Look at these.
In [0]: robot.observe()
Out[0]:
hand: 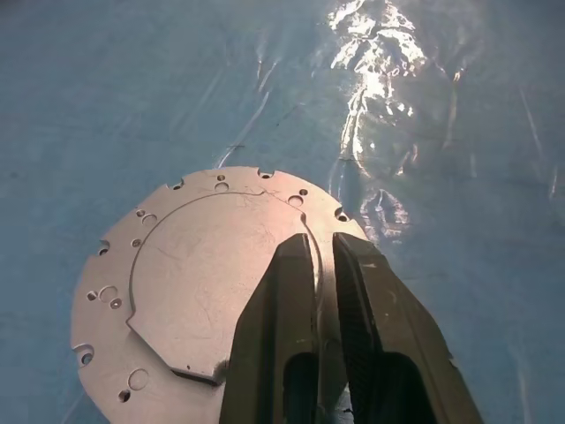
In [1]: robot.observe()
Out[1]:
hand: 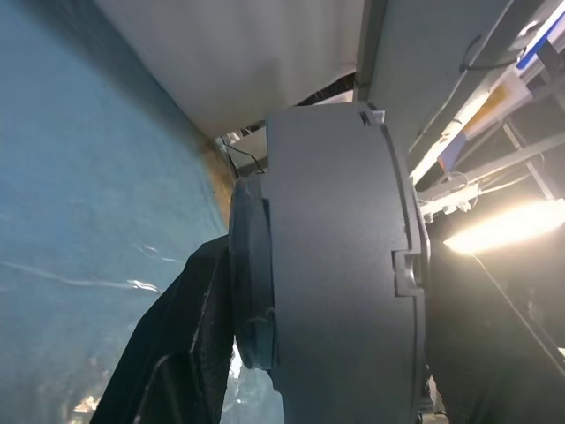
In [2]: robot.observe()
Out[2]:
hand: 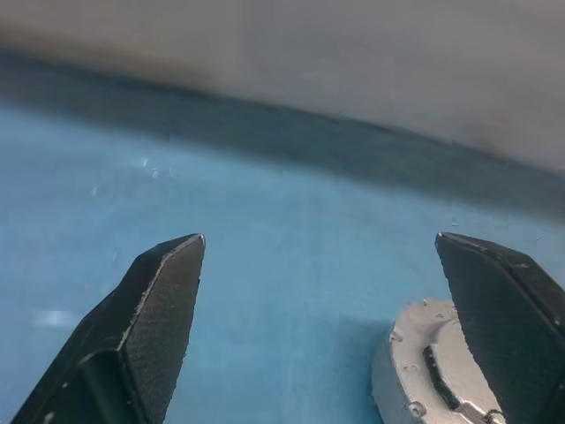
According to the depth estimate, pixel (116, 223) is 9.7in from the camera.
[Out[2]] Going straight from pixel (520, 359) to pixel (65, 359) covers 3.3in.
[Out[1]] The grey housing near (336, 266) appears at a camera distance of 2.9in.
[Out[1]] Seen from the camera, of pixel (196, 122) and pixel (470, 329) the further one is pixel (196, 122).
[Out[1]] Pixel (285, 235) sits 3.0in from the camera.
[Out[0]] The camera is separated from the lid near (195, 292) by 4.1in.
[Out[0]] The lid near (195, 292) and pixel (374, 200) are 3.9in apart.
